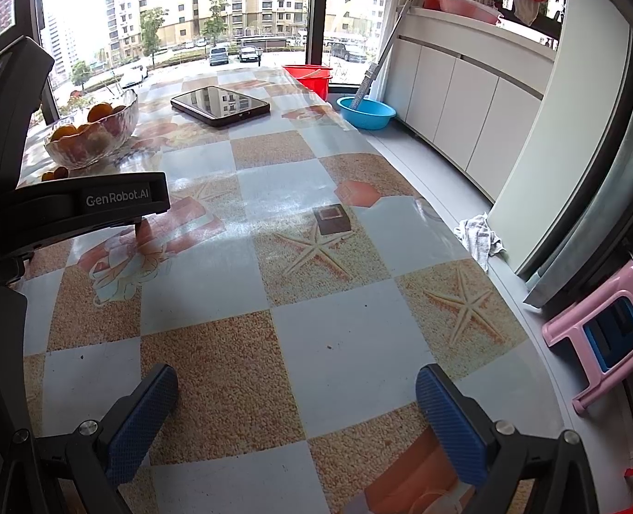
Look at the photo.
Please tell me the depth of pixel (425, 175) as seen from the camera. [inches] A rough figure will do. 51 inches
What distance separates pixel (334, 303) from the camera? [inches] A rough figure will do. 5 inches
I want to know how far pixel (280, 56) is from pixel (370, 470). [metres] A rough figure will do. 3.11 metres
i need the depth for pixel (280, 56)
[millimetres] 2332 millimetres
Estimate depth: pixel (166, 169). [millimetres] 209 millimetres
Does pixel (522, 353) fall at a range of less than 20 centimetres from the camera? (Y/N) Y
